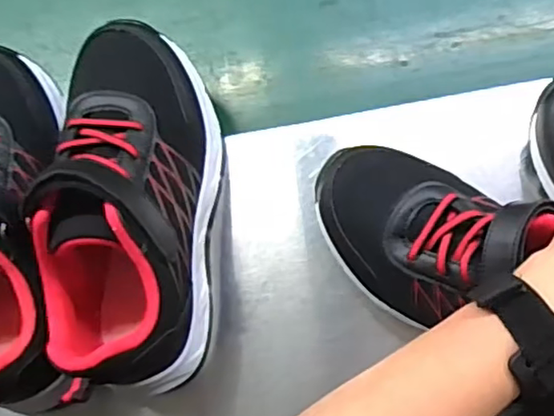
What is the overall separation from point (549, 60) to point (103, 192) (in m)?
0.315

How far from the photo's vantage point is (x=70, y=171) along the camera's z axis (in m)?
0.360

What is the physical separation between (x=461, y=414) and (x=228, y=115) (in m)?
0.310

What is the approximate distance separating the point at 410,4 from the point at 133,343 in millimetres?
311

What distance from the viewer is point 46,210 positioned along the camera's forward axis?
14.61 inches

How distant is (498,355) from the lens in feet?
0.802

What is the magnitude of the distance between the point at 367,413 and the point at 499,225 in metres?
0.129

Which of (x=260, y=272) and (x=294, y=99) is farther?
(x=294, y=99)

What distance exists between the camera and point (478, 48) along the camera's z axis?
0.440 meters

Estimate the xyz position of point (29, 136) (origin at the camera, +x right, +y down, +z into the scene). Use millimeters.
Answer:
(-154, -42, 432)

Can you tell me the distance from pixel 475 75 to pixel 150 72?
0.737 ft

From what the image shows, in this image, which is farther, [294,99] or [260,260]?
[294,99]

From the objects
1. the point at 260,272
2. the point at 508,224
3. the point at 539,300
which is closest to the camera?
the point at 539,300

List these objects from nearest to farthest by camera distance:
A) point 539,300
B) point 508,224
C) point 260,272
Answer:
point 539,300 < point 508,224 < point 260,272

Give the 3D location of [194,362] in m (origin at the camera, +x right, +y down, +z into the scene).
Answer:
(-0.052, 0.103, 0.404)

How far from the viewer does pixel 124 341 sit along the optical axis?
0.355 meters

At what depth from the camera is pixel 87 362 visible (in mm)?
347

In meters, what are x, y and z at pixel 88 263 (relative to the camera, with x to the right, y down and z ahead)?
(-0.118, 0.039, 0.419)

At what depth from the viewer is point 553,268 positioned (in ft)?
0.869

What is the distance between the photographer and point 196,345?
1.323 ft

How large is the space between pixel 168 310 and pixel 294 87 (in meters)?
0.194

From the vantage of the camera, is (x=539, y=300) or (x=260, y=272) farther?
(x=260, y=272)

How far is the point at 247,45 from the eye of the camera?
19.19 inches
